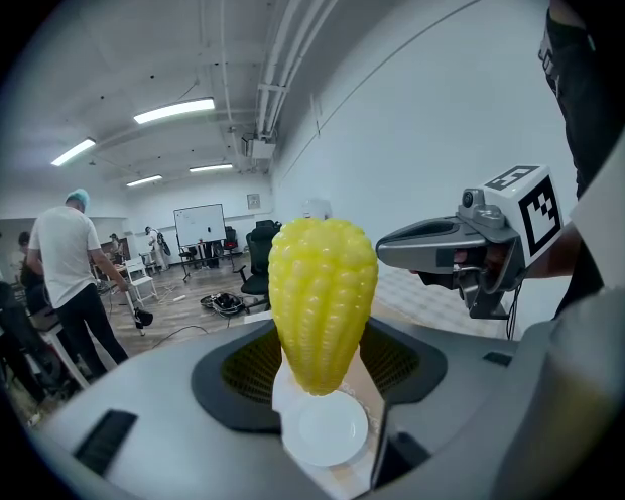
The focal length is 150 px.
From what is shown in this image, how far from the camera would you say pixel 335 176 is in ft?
4.737

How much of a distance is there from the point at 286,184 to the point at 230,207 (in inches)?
113.78

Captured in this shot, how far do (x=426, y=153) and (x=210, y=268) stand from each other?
520.4cm

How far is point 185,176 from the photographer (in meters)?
3.985

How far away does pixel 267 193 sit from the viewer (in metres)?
5.348

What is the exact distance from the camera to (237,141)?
3097 millimetres

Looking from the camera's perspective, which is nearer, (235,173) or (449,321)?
(449,321)

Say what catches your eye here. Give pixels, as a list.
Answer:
- corn cob [322,300]
- bare plate [330,431]

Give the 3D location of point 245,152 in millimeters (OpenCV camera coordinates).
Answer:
(-1673, -2400, 3193)

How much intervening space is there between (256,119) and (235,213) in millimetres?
3406

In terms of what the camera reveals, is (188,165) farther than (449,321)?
Yes

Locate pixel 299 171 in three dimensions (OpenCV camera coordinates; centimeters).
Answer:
(-21.1, -128.5, 231.7)

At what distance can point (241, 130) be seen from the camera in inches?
106.95

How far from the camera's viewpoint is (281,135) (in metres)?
2.820

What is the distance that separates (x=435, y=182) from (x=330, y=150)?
3.846 feet

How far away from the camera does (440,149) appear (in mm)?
535

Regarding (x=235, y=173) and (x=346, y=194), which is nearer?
(x=346, y=194)

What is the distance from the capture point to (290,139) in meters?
2.385
